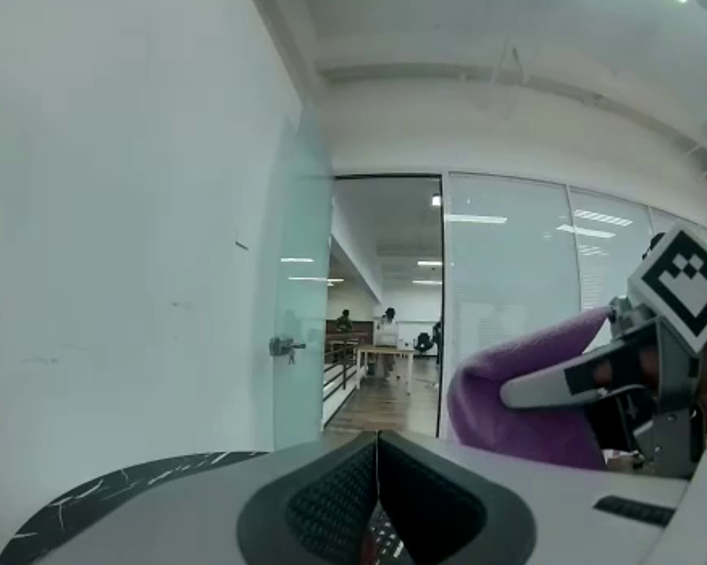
true distance the spot at (343, 296) to the spot at (428, 456) (mm) ... 3769
the spot at (470, 334) depth (mm) ... 1656
camera distance difference the spot at (596, 273) vs the spot at (200, 202) (mm) ... 813
the spot at (470, 334) → the spot at (207, 385) length (mm) ... 1666
the spot at (249, 233) distance to camera (mm) ... 1031
the spot at (343, 296) camera distance (mm) ... 3832
the spot at (200, 202) / the spot at (596, 273) distance (mm) ... 2752
nearer to lens (the spot at (207, 385) / the spot at (428, 456)) ... spot at (428, 456)
